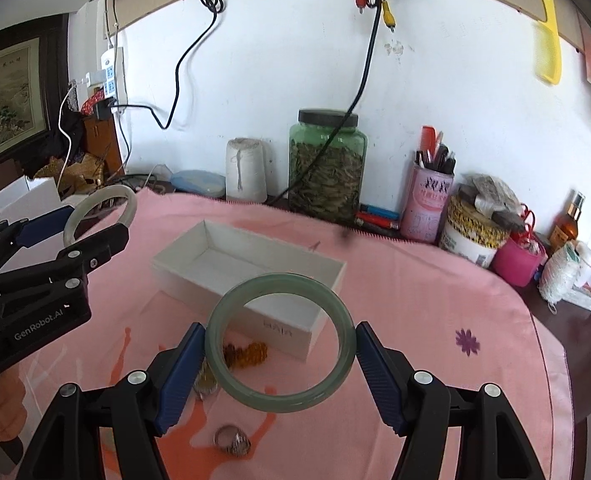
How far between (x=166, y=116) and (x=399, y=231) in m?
0.53

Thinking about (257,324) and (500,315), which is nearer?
(257,324)

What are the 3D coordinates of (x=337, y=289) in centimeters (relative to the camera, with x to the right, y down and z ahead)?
(4.1, 4.7, 24.5)

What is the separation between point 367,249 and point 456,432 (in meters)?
0.24

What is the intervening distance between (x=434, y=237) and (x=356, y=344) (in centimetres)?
31.6

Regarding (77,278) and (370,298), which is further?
(370,298)

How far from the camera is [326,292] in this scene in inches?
5.07

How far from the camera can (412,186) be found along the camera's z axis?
1.115ft

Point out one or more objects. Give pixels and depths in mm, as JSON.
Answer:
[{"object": "pink cloth", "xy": [427, 323], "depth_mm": 242}]

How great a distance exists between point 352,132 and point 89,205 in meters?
0.31

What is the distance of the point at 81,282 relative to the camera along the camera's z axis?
8.2cm

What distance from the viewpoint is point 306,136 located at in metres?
0.34

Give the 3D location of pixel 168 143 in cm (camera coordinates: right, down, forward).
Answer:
(-28.8, -22.8, 51.7)

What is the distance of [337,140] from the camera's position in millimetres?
317

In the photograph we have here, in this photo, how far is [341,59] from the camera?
0.32 m

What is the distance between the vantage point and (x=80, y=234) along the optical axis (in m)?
0.38

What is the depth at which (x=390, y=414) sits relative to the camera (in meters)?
0.07

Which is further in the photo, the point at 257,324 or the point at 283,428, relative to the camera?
the point at 257,324
